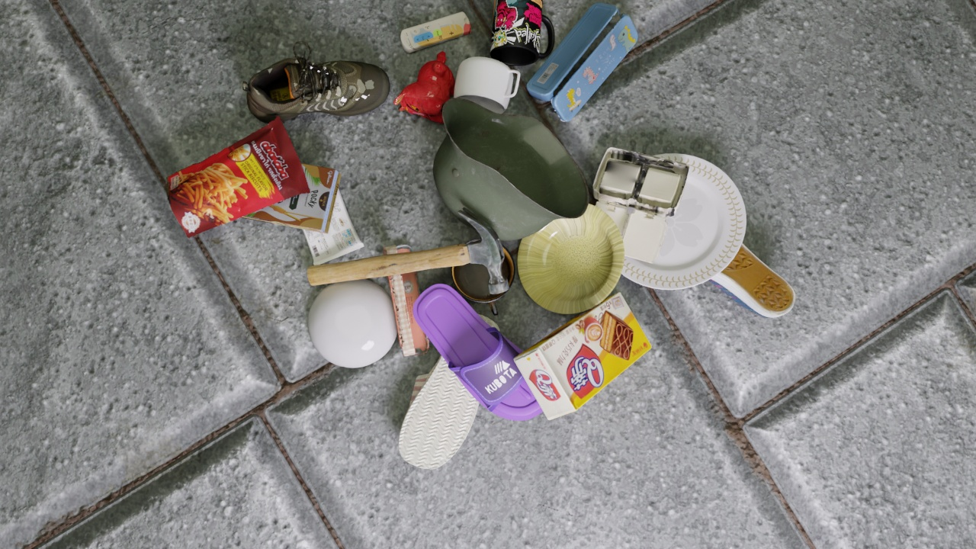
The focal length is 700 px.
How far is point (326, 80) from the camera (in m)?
1.07
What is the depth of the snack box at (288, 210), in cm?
114.0
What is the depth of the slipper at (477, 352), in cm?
108.1
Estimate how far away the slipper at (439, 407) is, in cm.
114.2
